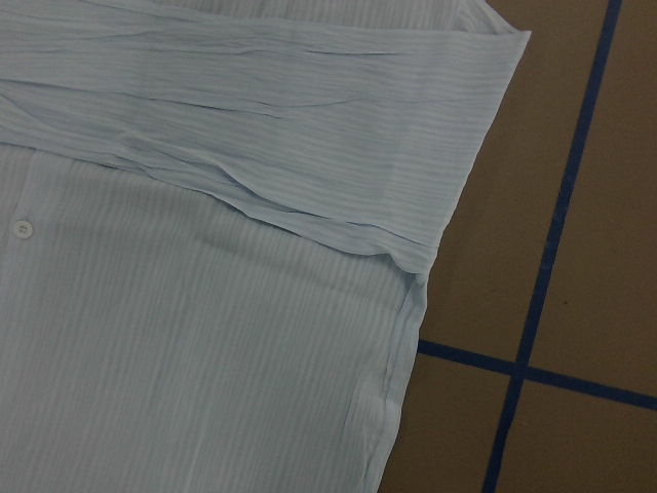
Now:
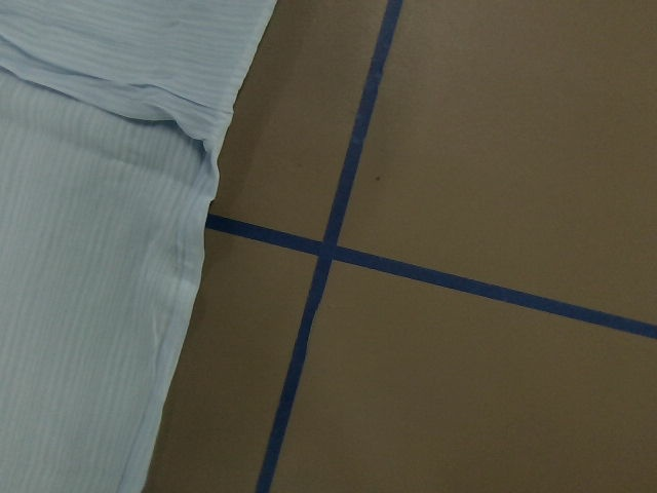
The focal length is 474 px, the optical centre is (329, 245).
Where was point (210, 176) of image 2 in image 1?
[417, 304]
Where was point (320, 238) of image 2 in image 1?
[513, 359]
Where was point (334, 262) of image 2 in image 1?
[525, 381]
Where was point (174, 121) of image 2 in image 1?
[387, 255]
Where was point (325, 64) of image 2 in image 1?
[518, 198]
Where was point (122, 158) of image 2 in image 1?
[337, 288]
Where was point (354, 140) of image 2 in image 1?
[544, 267]
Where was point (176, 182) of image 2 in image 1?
[385, 310]
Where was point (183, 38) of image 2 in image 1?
[395, 179]
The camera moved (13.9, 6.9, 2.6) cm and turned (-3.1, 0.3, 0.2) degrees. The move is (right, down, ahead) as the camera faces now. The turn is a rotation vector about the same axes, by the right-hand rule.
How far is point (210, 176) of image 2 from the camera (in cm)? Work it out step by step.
In image 1: (417, 304)
Lens distortion: small
Without the rotation = (417, 304) rotated by (3.1, -0.3, -0.2) degrees = (414, 278)
Shift in x = 414 - 210 = 204 px
Pixels from centre = 414 - 329 = 85 px
Depth = (focal length · move right - pixels from centre · move ahead) / shift = (474 · 13.9 - 85 · 2.6) / 204 = (6588.6 - 221) / 204 = 6367.6 / 204 = 31.2 cm
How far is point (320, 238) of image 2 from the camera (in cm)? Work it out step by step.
In image 1: (513, 359)
Lens distortion: small
Without the rotation = (513, 359) rotated by (3.1, -0.3, -0.2) degrees = (508, 331)
Shift in x = 508 - 320 = 188 px
Pixels from centre = 508 - 329 = 179 px
Depth = (focal length · move right - pixels from centre · move ahead) / shift = (474 · 13.9 - 179 · 2.6) / 188 = (6588.6 - 465.4) / 188 = 6123.2 / 188 = 32.6 cm
